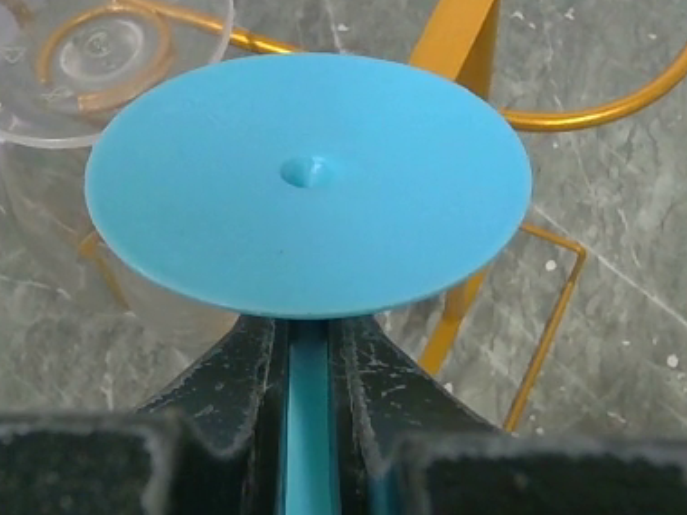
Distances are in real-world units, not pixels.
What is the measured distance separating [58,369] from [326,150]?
0.419 m

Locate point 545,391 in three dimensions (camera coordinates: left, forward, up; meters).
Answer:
(-0.126, 0.454, -0.083)

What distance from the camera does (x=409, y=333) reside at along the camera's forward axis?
47.6 cm

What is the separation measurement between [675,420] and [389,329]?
0.595ft

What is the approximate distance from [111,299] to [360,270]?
1.411 feet

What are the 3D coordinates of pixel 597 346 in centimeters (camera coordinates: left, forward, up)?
(-16.2, 46.3, -5.6)

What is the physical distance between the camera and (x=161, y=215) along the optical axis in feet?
0.356

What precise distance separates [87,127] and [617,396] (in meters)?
0.388

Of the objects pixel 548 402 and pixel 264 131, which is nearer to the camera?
pixel 264 131

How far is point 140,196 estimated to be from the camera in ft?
0.366

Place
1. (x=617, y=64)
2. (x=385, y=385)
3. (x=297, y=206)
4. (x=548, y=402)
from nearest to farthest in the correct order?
(x=385, y=385) → (x=297, y=206) → (x=548, y=402) → (x=617, y=64)

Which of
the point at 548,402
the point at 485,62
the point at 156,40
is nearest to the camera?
the point at 156,40

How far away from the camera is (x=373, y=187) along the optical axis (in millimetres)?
118

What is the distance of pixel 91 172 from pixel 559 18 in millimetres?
544

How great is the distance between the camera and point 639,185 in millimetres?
507

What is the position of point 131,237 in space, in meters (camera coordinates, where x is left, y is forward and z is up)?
(0.032, 0.105, 0.003)

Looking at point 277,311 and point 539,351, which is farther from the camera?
point 539,351

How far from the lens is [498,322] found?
475 millimetres

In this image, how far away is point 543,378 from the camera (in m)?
0.457

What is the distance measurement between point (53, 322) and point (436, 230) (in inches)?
17.80

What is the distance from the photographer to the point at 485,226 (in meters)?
0.107

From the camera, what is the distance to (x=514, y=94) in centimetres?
54.8

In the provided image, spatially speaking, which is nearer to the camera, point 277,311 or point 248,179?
point 277,311
